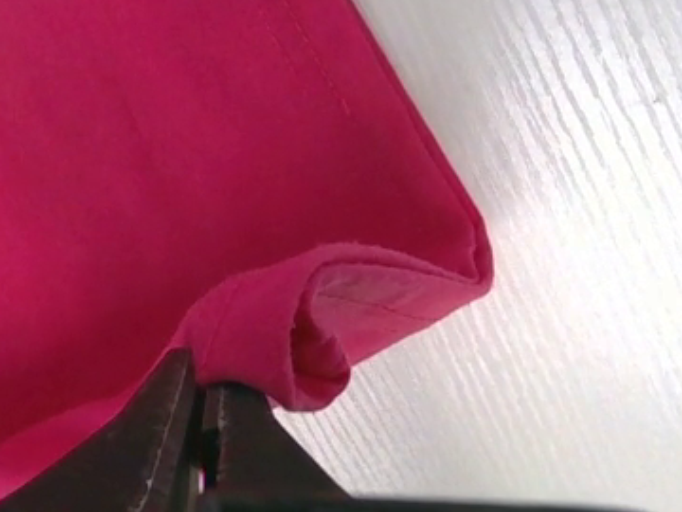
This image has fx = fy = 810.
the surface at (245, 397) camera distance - 114 mm
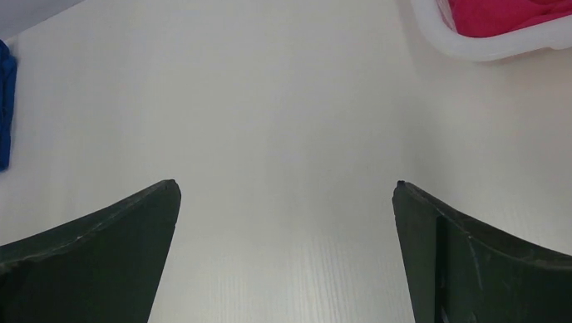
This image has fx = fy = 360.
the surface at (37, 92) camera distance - 561 mm
